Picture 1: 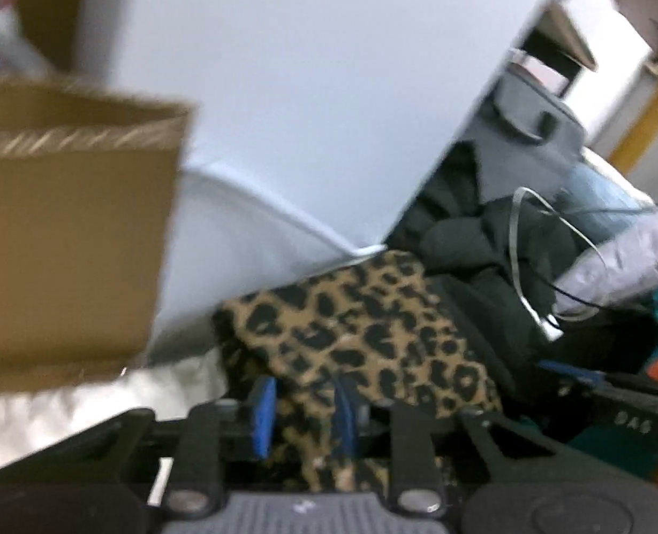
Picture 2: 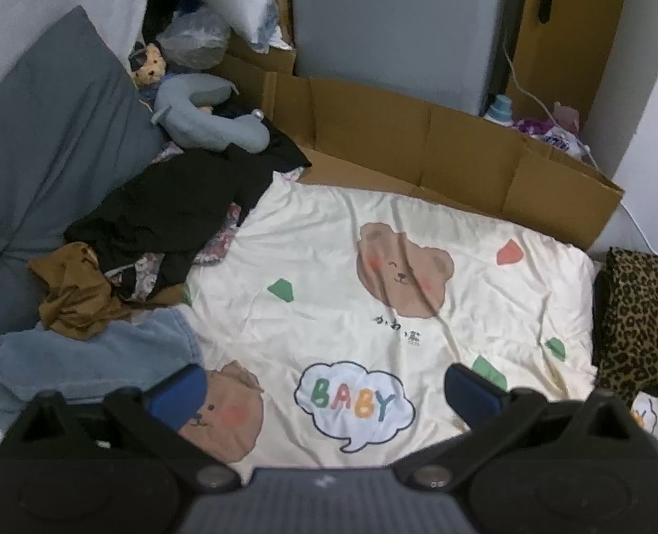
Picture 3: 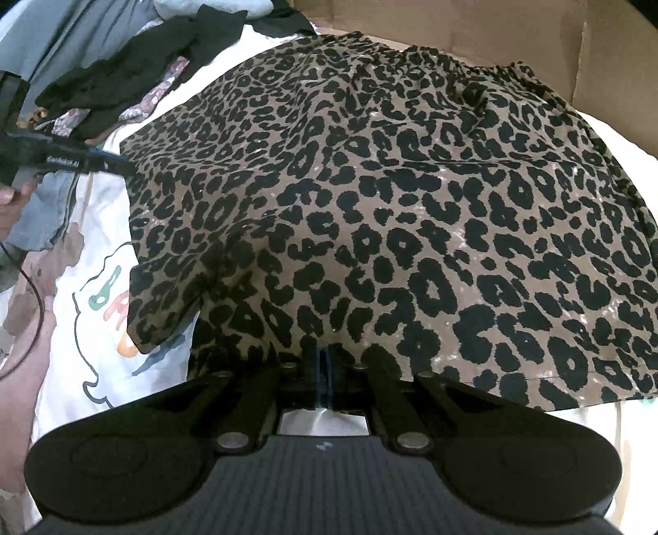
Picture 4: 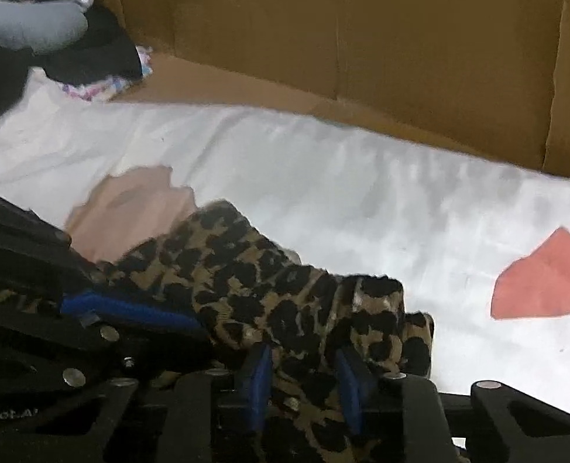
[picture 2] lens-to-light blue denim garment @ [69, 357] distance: 484mm
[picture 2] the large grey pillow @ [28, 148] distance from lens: 488mm
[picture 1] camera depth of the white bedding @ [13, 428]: 182mm
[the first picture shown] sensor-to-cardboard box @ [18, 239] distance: 136mm
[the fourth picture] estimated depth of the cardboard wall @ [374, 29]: 345mm
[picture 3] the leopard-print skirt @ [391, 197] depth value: 191mm
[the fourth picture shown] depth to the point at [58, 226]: 289mm
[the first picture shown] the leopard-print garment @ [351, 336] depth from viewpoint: 259mm
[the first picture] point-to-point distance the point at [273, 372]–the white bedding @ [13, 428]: 184mm
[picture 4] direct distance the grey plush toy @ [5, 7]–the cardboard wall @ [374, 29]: 484mm
